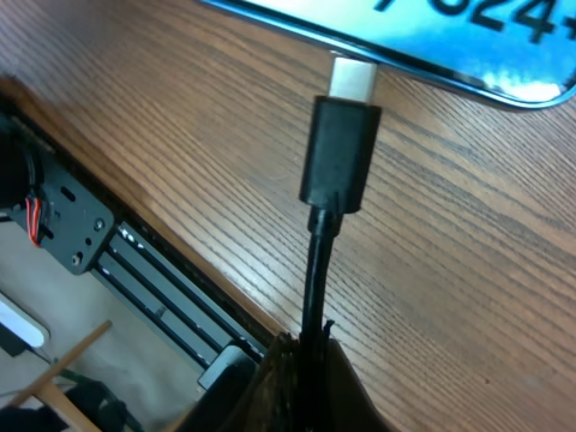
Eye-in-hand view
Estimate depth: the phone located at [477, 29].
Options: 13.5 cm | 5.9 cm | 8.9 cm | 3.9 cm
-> 5.9 cm
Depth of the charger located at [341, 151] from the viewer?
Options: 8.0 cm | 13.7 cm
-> 8.0 cm
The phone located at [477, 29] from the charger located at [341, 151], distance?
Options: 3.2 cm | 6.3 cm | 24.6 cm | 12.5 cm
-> 3.2 cm
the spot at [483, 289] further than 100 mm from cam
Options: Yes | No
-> Yes
